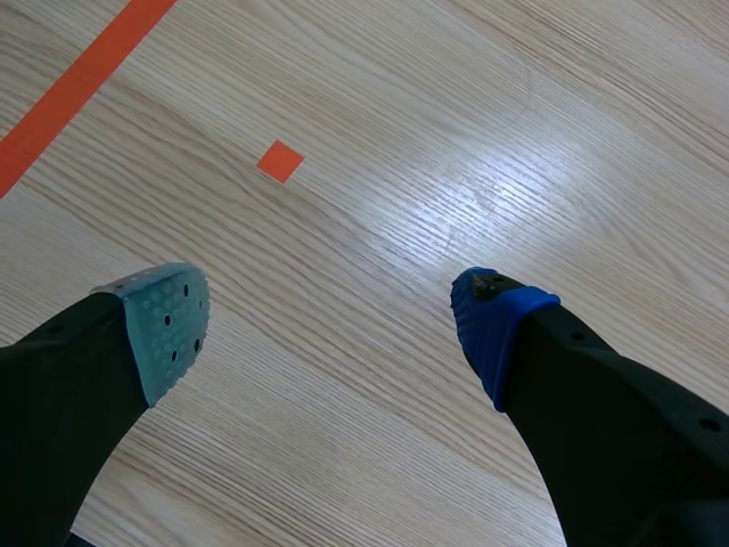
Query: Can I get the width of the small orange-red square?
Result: Approx. 0.019 metres
